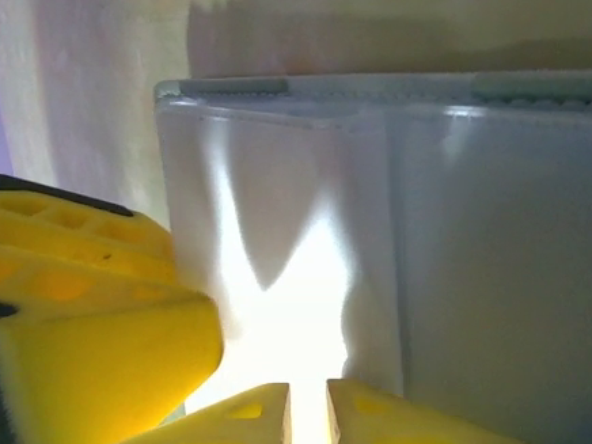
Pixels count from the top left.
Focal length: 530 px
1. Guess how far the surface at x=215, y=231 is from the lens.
123 mm, roughly.
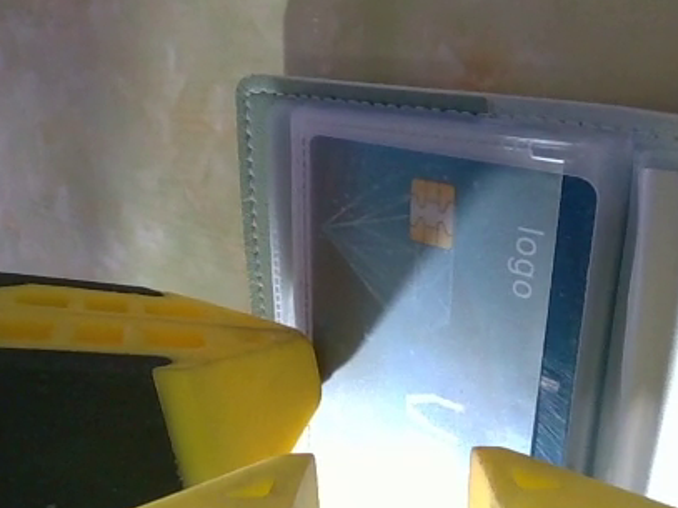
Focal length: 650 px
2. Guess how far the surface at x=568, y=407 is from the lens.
102 mm, roughly.
